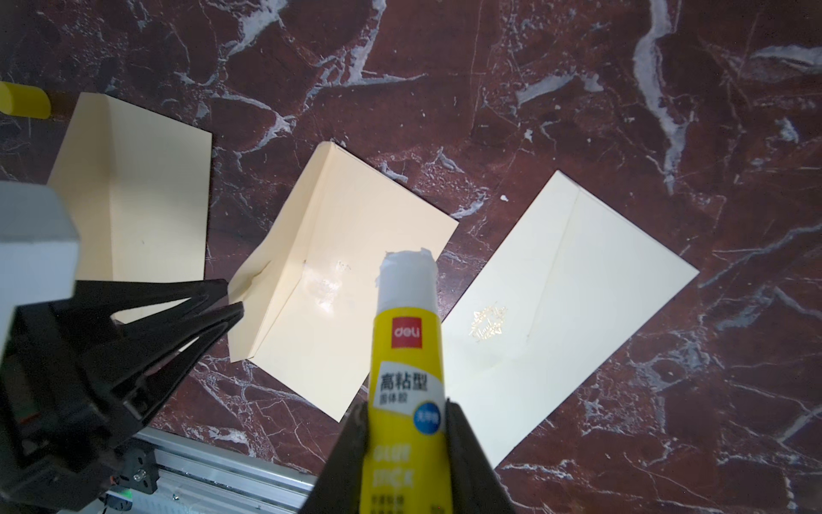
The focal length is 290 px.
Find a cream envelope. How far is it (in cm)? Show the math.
Pixel: (578, 277)
Endpoints: (490, 258), (595, 369)
Size in pixels = sqrt((595 - 490)**2 + (369 - 258)**2) = 153 px
True size ~ 11.2 cm
Depth = focal length * true size / size in pixels = 290 * 11.2 / 153 = 21.2 cm
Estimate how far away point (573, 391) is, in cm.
22.9
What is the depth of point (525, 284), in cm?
21.4
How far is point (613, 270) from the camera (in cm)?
19.9
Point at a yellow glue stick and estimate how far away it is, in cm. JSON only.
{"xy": [406, 468], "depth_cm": 7.2}
